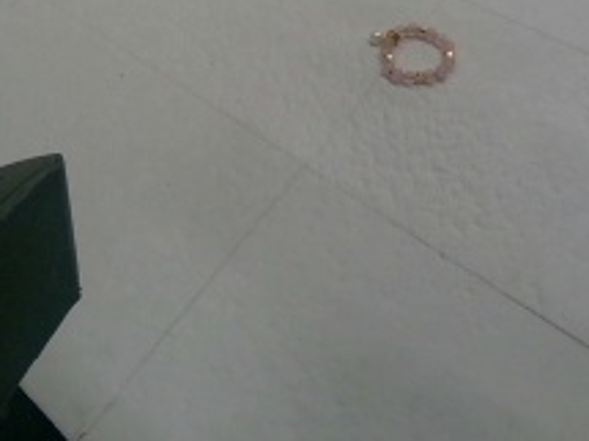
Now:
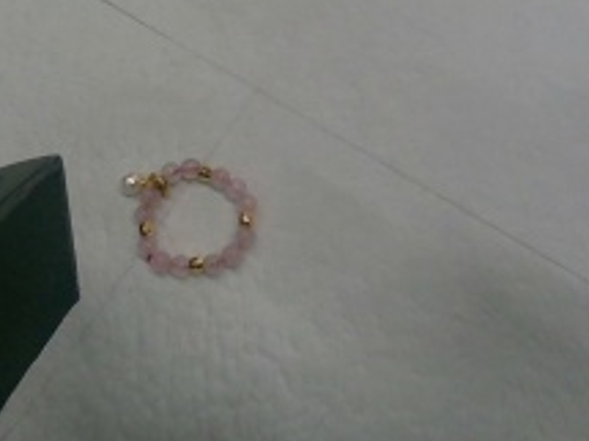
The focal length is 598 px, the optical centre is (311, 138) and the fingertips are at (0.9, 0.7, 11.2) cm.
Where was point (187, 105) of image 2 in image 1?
out of view
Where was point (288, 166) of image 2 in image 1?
[471, 30]
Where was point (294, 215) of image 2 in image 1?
[477, 53]
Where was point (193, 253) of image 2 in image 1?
[417, 70]
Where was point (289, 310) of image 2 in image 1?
[476, 101]
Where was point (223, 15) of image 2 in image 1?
out of view
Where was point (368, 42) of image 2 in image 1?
out of view
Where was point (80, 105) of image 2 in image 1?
[340, 1]
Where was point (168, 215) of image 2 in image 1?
[399, 53]
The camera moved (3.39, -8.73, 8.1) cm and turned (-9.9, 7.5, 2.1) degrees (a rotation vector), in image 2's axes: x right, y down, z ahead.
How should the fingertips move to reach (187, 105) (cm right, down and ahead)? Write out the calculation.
In image 1: out of view, so can't triangulate
Estimated depth ≈ 14.4 cm
Right of the camera = (x - centre x) × depth / focal length = (187 - 311) × 14.4 / 598 = -3.0 cm
Down from the camera = (y - centre y) × depth / focal length = (105 - 138) × 14.4 / 598 = -0.8 cm
From the fingertips = (right, down, depth) - fingertips = (-3.0, -0.8, 14.4) - (0.9, 0.7, 11.2) = (-3.9, -1.5, 3.2) cm
Would the fingertips close on that exact spot? no
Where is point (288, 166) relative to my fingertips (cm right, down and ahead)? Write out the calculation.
In image 1: (471, 30)
Lens distortion: small
Without the rotation = (471, 30) rotated by (9.9, -7.5, -2.1) degrees = (389, -82)
Shift in y = -82 - 166 = -248 px
Pixels from centre = -82 - 138 = -220 px
Depth = (focal length × move down - pixels from centre × move ahead) / shift = (598 × (-8.73) - (-220) × 8.1) / (-248) = (-5220.54 - (-1782)) / (-248) = -3438.54 / (-248) = 13.9 cm
Right of the camera = (x - centre x) × depth / focal length = (288 - 311) × 13.9 / 598 = -0.5 cm
Down from the camera = (y - centre y) × depth / focal length = (166 - 138) × 13.9 / 598 = 0.7 cm
From the fingertips = (right, down, depth) - fingertips = (-0.5, 0.7, 13.9) - (0.9, 0.7, 11.2) = (-1.4, 0.0, 2.7) cm
Would the fingertips close on that exact spot? no
